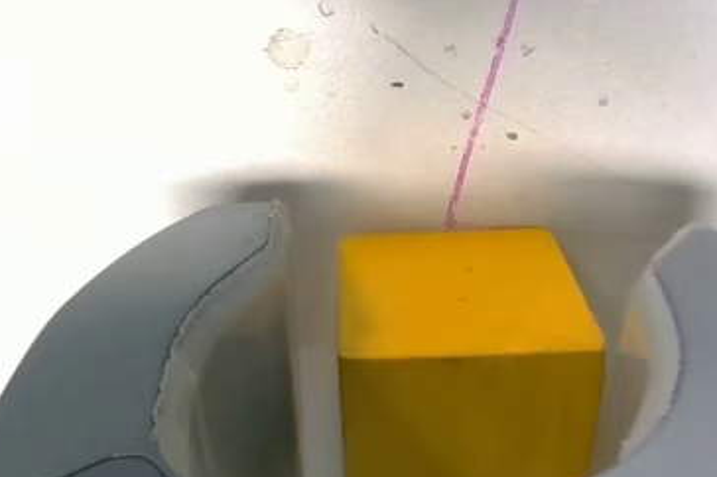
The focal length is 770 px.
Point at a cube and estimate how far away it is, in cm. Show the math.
Location: (465, 367)
Opposite edges: (339, 374), (604, 366)
Span in the image = √((604 − 339)² + (374 − 366)²) = 265 px
True span ≈ 4.0 cm
Distance = focal length × true span ÷ span in the image = 770 × 4.0 ÷ 265 = 11.6 cm
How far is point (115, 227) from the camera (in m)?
0.15
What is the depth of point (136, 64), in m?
0.14
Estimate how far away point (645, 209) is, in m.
0.14
